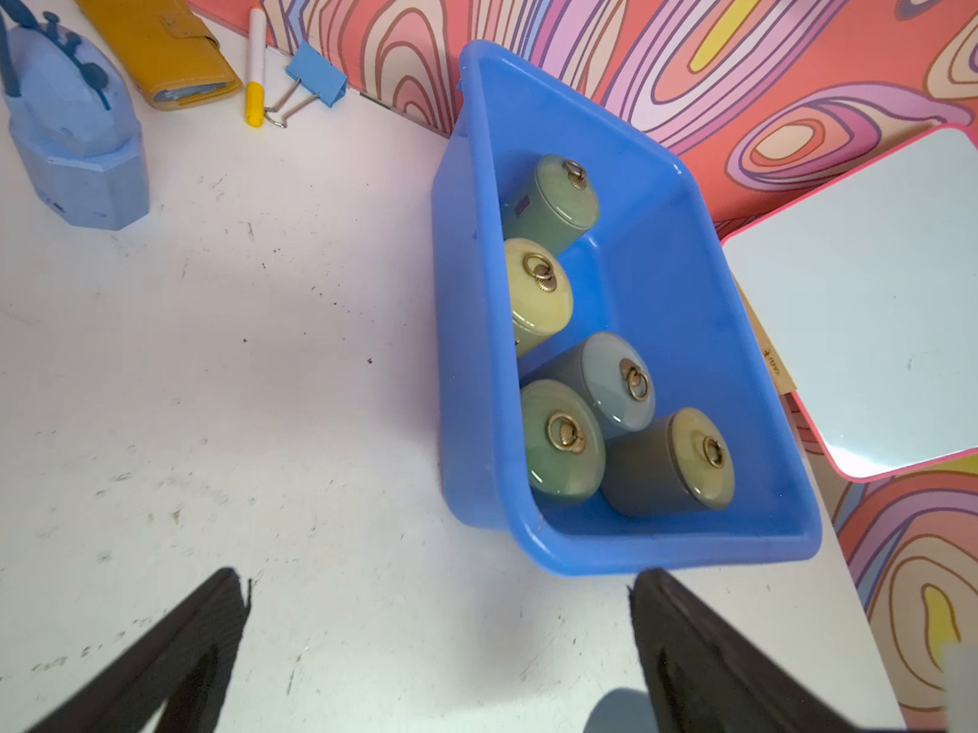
For the TCP to reach the yellow wallet at (165, 44), what translation is needed in the TCP frame? No need to be exact. Say it as you would aloud. Two hundred fourteen millimetres left, one hundred fifty millimetres up, three hundred thirty-one millimetres forward.
Straight-line distance, gripper fingertips to the bright-blue basket at (446, 317)? No need to be exact. Say it as you would aloud. Two hundred sixty millimetres.
Sideways, where's the marker at (255, 63) compared to the fingertips? No need to be exact. Say it as you would aloud. One hundred sixty-five millimetres left.
How far ahead, along the approach direction, is the marker at (255, 63) from the gripper fingers? No need to be exact. Say it as you would aloud. Three hundred eighty-three millimetres.
How far is the marker at (255, 63) displaced vertically from the end effector's aim, in the end effector frame? No need to be exact. Say it as you would aloud. One hundred forty-four millimetres up.
